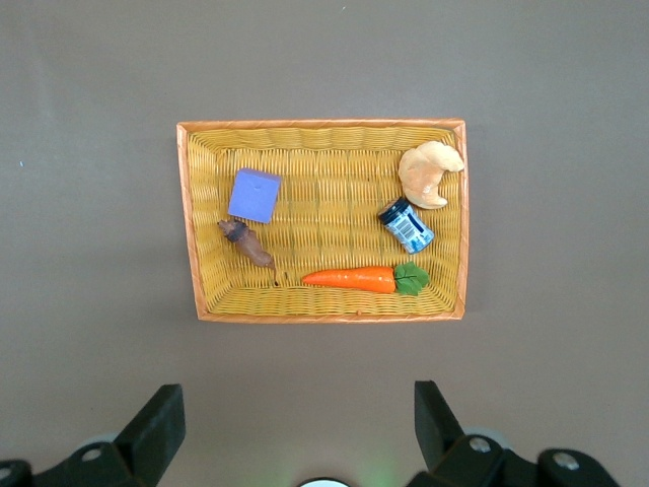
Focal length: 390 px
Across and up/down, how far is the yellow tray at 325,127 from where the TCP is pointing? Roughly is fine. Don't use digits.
One centimetre right, then seventeen centimetres up
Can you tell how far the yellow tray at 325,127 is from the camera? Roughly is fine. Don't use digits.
Fifty-three centimetres
